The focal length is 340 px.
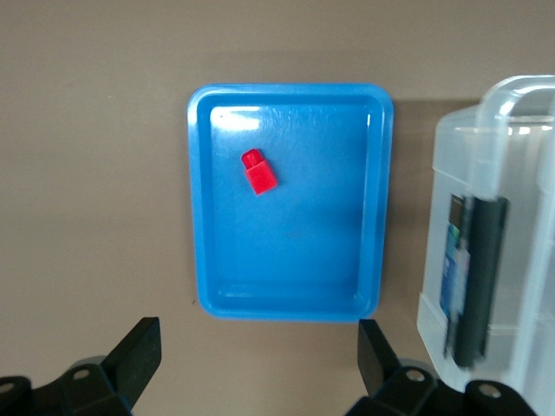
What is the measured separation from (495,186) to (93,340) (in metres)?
0.611

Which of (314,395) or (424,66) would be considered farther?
(314,395)

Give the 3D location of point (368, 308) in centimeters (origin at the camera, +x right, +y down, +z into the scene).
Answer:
(12.9, 14.1, 48.9)

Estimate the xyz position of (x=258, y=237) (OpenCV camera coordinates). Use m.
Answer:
(-0.032, 0.039, 0.499)

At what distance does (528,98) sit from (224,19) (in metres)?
0.351

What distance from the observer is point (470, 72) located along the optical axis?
43.2 centimetres

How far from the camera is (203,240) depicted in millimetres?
478

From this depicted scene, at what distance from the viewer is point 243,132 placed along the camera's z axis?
0.461m

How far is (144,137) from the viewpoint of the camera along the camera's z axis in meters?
0.468

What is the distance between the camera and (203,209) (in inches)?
18.42

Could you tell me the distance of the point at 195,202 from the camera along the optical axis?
46.3cm

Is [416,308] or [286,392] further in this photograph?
[286,392]

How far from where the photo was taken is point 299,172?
0.473 m

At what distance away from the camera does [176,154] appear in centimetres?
47.3

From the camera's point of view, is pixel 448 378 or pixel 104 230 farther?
pixel 104 230

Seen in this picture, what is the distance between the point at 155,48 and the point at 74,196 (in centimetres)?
24.4

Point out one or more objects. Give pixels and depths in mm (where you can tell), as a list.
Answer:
- blue tray (201,217): 470 mm
- small red block (258,172): 448 mm
- black latch bar (476,277): 319 mm
- clear box (520,261)

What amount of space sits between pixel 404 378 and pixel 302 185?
38.4 centimetres
